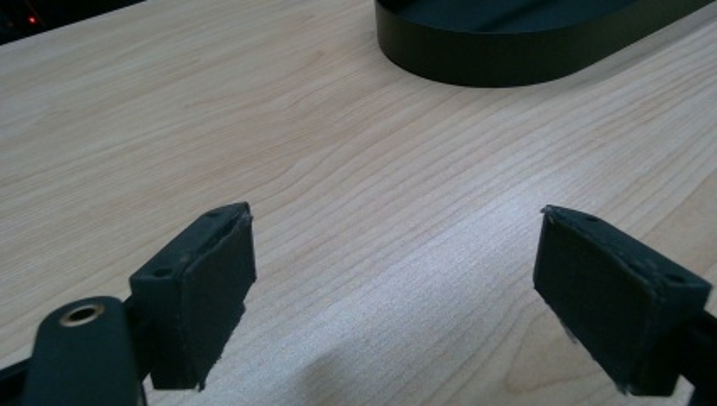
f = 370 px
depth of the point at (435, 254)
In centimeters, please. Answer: Roughly 15.0 cm.
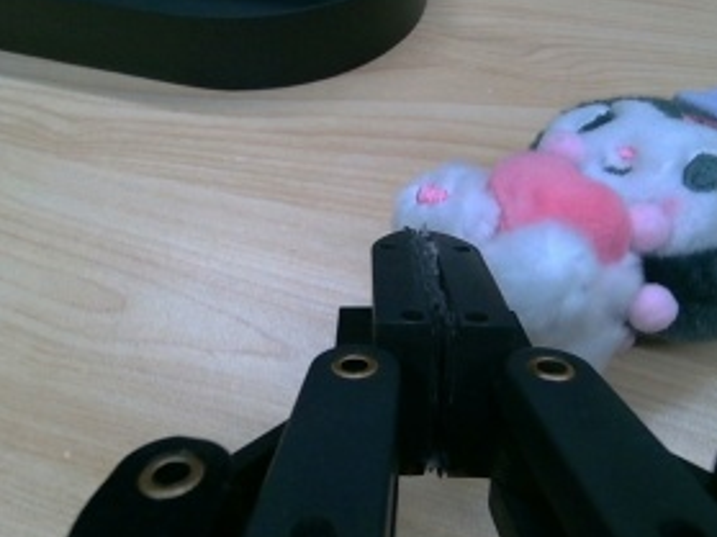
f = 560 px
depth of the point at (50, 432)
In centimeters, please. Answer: Roughly 14.1 cm.
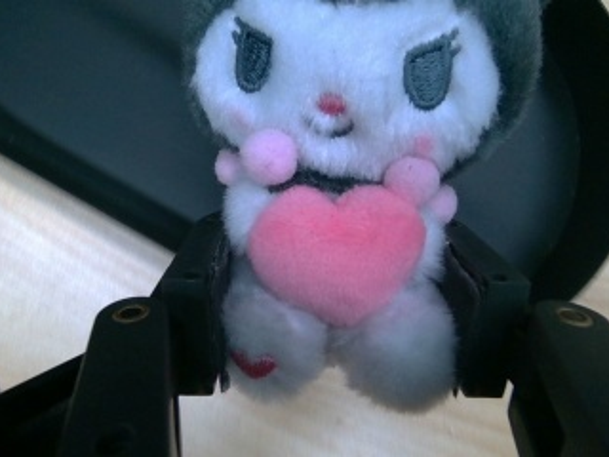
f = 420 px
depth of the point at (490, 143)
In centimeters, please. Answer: Roughly 7.5 cm.
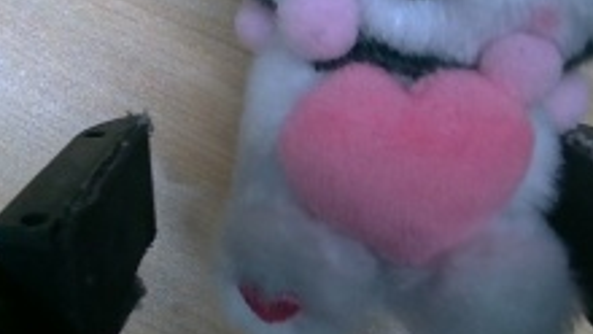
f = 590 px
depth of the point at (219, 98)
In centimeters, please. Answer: Roughly 12.2 cm.
